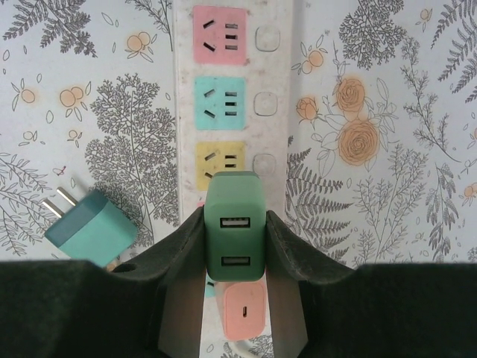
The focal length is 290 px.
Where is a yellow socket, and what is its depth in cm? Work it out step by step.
Position in the image: (221, 159)
Opposite edges: (195, 165), (244, 165)
Size in pixels = 244 - 195 = 49 px
Actual size ~ 3.4 cm
Distance from the camera = focal length * actual size / size in pixels = 290 * 3.4 / 49 = 20.1 cm
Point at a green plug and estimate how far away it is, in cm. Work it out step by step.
Position in the image: (235, 247)
Opposite edges: (205, 226), (265, 226)
Size in pixels = 265 - 205 = 60 px
Actual size ~ 2.5 cm
Distance from the camera = focal length * actual size / size in pixels = 290 * 2.5 / 60 = 12.1 cm
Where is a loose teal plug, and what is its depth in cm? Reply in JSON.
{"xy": [92, 230], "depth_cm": 19.7}
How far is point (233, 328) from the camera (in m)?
0.184
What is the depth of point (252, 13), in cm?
18.5
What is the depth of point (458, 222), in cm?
29.8
